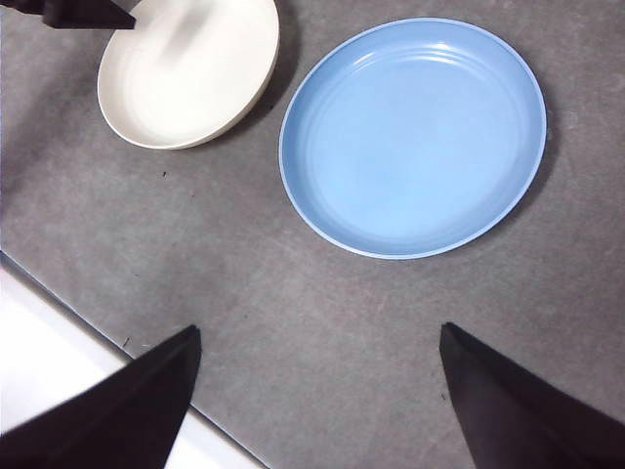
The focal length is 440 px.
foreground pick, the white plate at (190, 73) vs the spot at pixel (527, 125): The spot at pixel (527, 125).
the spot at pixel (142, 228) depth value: 41.4 cm.
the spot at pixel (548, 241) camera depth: 30.6 cm.
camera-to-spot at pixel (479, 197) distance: 32.2 cm.
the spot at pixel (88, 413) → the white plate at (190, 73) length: 41.6 cm.
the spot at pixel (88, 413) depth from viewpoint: 7.8 cm.
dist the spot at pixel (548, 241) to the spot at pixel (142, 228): 34.2 cm.
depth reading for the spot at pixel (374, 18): 40.0 cm.
